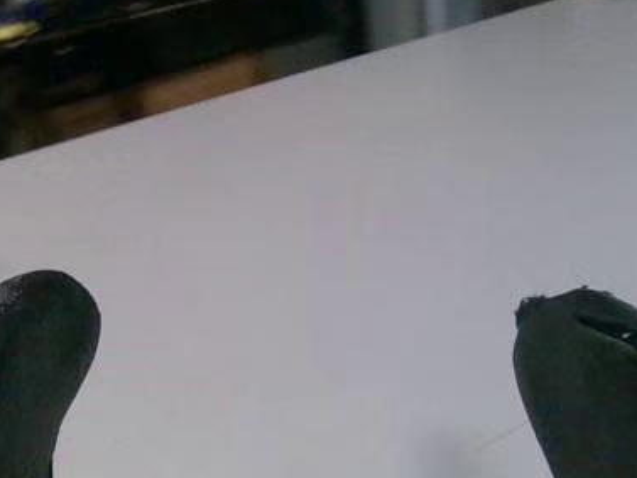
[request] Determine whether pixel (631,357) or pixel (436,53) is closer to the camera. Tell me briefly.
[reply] Going with pixel (631,357).
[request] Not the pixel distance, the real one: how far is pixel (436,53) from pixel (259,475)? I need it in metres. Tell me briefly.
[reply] Roughly 0.720 m in a straight line.
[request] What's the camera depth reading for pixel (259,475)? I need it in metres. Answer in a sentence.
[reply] The camera is 0.262 m from pixel (259,475).
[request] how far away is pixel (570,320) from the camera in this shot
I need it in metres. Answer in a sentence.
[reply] The camera is 0.086 m from pixel (570,320).
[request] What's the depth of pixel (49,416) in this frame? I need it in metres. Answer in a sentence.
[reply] Its depth is about 0.079 m.
